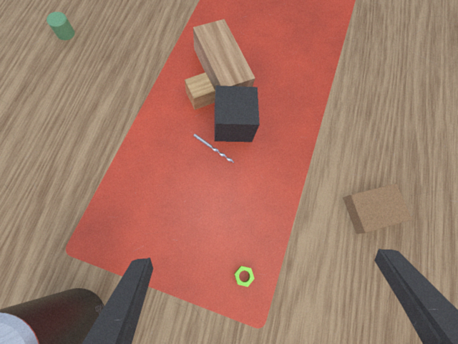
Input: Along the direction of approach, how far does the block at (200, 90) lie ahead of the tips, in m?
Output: 0.268m
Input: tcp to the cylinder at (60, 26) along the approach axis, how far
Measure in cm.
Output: 33.1cm
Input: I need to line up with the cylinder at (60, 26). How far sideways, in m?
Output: left: 0.234m
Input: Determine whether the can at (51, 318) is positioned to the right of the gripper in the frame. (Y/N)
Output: N
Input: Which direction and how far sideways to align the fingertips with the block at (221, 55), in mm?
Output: left: 20mm
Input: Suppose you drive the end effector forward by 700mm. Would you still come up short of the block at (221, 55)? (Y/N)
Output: N
